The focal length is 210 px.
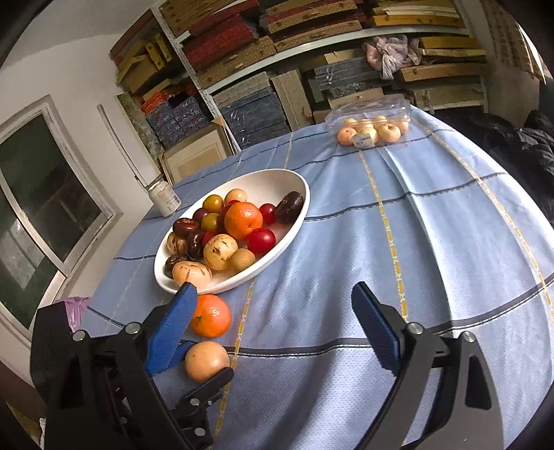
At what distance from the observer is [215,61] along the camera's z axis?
968mm

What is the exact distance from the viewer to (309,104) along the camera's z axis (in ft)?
3.813

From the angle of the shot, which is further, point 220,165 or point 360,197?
point 220,165

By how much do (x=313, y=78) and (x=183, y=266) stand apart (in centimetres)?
137.3

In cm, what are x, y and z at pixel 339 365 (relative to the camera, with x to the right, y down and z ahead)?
(4.8, 10.0, 12.7)

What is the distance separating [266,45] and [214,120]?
23.33 inches

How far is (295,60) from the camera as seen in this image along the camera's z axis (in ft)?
3.393

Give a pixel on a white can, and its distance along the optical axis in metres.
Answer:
[165,197], 0.493 metres

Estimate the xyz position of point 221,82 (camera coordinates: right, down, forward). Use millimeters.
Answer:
(-329, -917, 1090)

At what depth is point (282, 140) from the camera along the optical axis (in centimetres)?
55.7

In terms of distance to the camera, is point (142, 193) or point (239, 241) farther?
point (142, 193)

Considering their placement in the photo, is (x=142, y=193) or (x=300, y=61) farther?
(x=142, y=193)

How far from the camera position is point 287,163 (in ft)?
1.422

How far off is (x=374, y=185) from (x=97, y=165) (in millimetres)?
1600

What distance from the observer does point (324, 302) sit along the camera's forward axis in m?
0.181

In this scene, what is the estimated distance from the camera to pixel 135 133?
1.295m

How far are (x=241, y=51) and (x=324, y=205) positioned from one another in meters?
1.216

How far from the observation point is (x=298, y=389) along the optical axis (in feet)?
0.425
